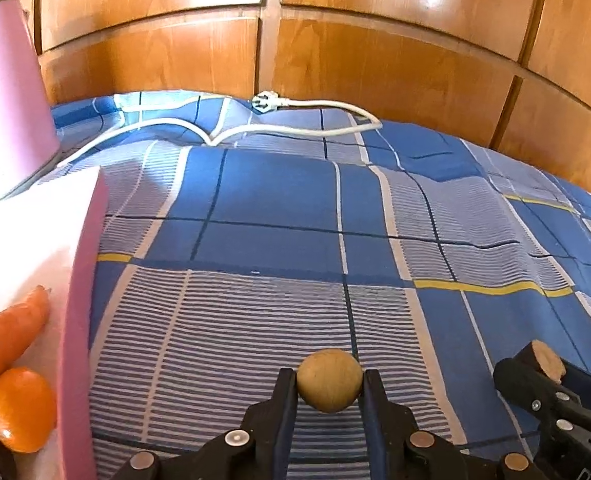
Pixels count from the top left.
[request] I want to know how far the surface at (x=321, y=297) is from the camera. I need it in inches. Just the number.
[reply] 6.9
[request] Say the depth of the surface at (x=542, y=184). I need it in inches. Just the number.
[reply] 14.7
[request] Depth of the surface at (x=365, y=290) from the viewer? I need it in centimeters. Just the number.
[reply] 18.3
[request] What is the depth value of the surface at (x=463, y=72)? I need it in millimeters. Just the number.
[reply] 385
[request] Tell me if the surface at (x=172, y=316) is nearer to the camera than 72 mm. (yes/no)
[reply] no
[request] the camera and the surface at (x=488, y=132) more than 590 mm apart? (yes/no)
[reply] no
